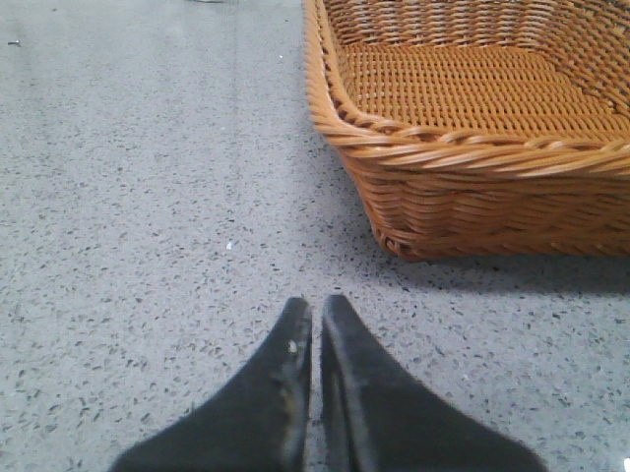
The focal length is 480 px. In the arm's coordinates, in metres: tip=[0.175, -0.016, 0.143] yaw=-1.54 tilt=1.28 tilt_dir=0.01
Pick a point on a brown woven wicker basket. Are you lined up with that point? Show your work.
Brown woven wicker basket: at (473, 115)
Where the gripper would land if lowered straight down: (302, 438)
Gap right in the picture ≈ 0.106 m
Gap up in the picture ≈ 0.216 m
Picture right, in the arm's axes = (cos(yaw), sin(yaw)) = (cos(-1.54), sin(-1.54)) = (0.031, -1.000)
Picture up, in the arm's axes = (-sin(yaw), cos(yaw)) = (1.000, 0.031)
Move = gap right × picture right + gap up × picture up = 0.106 × (0.031, -1.000) + 0.216 × (1.000, 0.031) = (0.219, -0.099) m
Goal = tip + move = (0.175, -0.016) + (0.219, -0.099) = (0.394, -0.115) m
Length of the move = √(0.219² + (-0.099)²) = 0.240 m
Lined up (within 0.02 m)? 0.240 ≥ 0.02, so no
